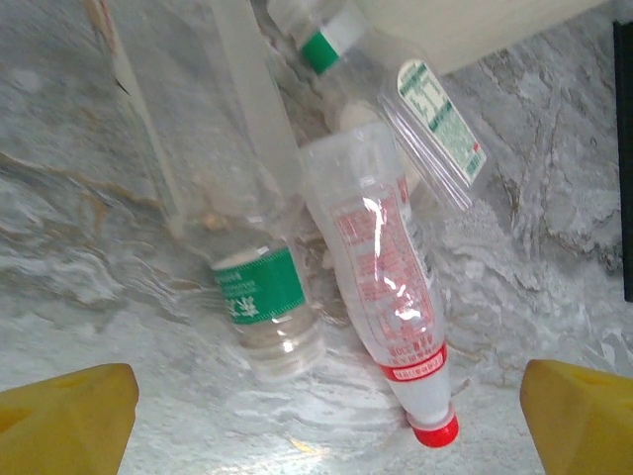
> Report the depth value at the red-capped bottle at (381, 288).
20.1 cm.
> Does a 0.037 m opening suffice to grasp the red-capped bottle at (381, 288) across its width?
Nope.
